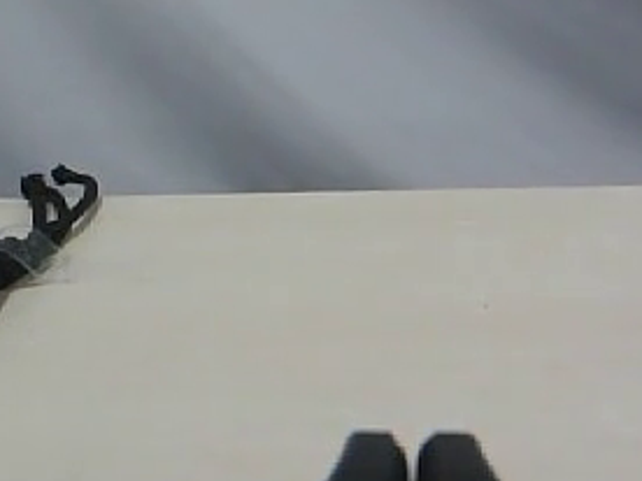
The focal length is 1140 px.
Prompt: What depth would a depth sensor at the camera report for the spot at pixel (12, 268)?
Response: About 660 millimeters

Prompt: please estimate depth for the spot at pixel (45, 261)
Response: About 683 millimeters

Prompt: Compare the depth of the spot at pixel (187, 275) and the spot at pixel (619, 345); which is closer to the camera?
Response: The spot at pixel (619, 345)

Prompt: Does the spot at pixel (54, 177) fall at a range of less than 2000 millimeters from the camera?
Response: Yes

Prompt: I need to know: is the spot at pixel (161, 189) over 1800 millimeters from the camera?
Response: No

